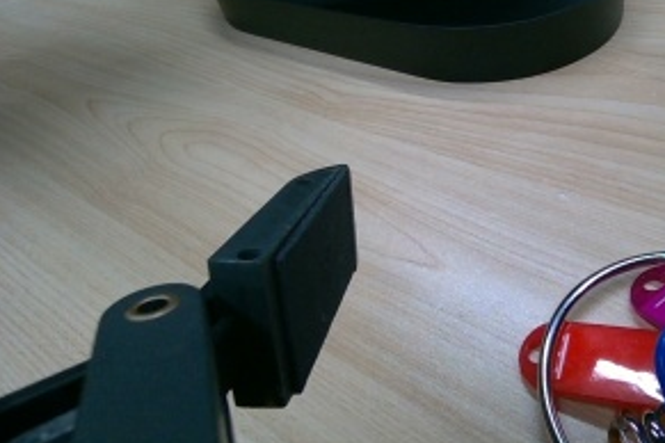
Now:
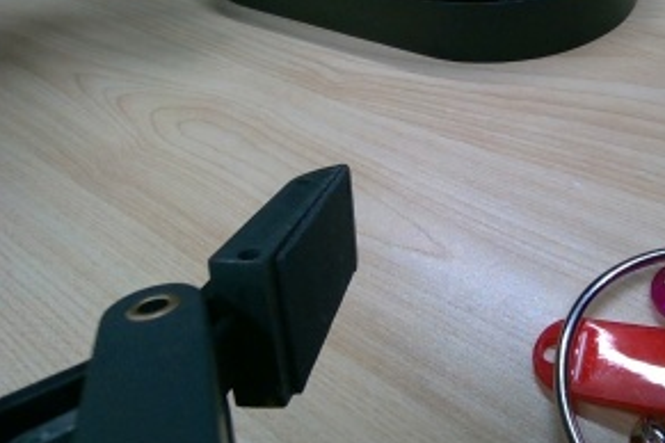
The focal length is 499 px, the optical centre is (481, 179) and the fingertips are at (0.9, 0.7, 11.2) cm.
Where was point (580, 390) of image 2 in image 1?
[561, 387]
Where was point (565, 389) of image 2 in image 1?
[547, 387]
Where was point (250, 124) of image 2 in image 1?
[253, 145]
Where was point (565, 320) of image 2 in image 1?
[549, 323]
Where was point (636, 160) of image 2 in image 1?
[618, 173]
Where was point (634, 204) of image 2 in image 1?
[616, 214]
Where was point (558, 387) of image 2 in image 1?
[541, 385]
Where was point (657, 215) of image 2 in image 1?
[637, 224]
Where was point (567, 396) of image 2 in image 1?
[549, 393]
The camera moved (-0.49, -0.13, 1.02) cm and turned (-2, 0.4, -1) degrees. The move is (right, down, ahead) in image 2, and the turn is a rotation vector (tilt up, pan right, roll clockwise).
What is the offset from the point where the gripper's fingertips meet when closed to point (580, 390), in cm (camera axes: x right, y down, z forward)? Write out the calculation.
In image 1: (561, 387)
Lens distortion: small
Without the rotation = (561, 387) rotated by (2, -0.4, 1) degrees = (553, 368)
Shift in x = 553 - 580 = -27 px
Pixels from centre = 553 - 481 = 72 px
Depth = (focal length * move right - pixels from centre * move ahead) / shift = (499 * (-0.49) - 72 * 1.02) / (-27) = (-244.51 - 73.44) / (-27) = -317.95 / (-27) = 11.8 cm
Right of the camera = (x - centre x) * depth / focal length = (580 - 481) * 11.8 / 499 = 2.3 cm
Down from the camera = (y - centre y) * depth / focal length = (390 - 179) * 11.8 / 499 = 5.0 cm
From the fingertips = (right, down, depth) - fingertips = (2.3, 5.0, 11.8) - (0.9, 0.7, 11.2) = (1.4, 4.3, 0.6) cm
Between the fingers? no
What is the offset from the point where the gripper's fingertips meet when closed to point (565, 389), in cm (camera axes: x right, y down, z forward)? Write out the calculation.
In image 1: (547, 387)
Lens distortion: small
Without the rotation = (547, 387) rotated by (2, -0.4, 1) degrees = (539, 368)
Shift in x = 539 - 565 = -26 px
Pixels from centre = 539 - 481 = 58 px
Depth = (focal length * move right - pixels from centre * move ahead) / shift = (499 * (-0.49) - 58 * 1.02) / (-26) = (-244.51 - 59.16) / (-26) = -303.67 / (-26) = 11.7 cm
Right of the camera = (x - centre x) * depth / focal length = (565 - 481) * 11.7 / 499 = 2.0 cm
Down from the camera = (y - centre y) * depth / focal length = (389 - 179) * 11.7 / 499 = 4.9 cm
From the fingertips = (right, down, depth) - fingertips = (2.0, 4.9, 11.7) - (0.9, 0.7, 11.2) = (1.1, 4.2, 0.5) cm
Between the fingers? no
